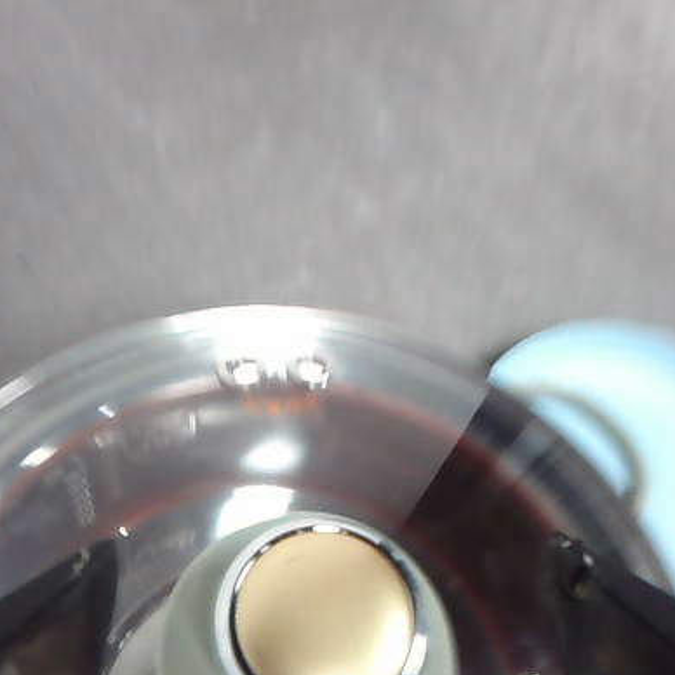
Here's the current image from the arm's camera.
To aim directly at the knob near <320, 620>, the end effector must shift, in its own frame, down.
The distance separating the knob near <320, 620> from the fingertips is 4.9 centimetres.
